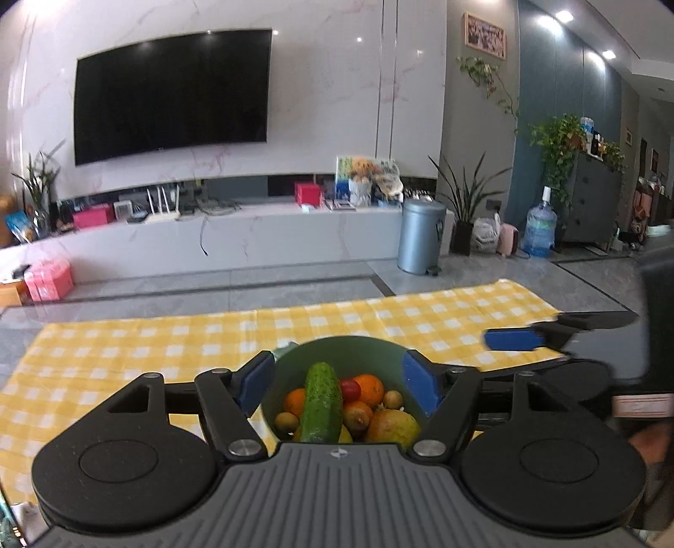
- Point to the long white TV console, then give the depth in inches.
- (211, 245), 62 in
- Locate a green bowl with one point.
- (362, 350)
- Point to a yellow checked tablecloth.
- (127, 354)
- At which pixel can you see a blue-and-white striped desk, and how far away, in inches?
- I can't tell, because I don't see any blue-and-white striped desk.
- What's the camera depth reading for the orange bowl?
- I don't see an orange bowl.
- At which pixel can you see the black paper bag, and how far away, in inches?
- I don't see any black paper bag in this image.
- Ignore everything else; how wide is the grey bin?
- 9 in
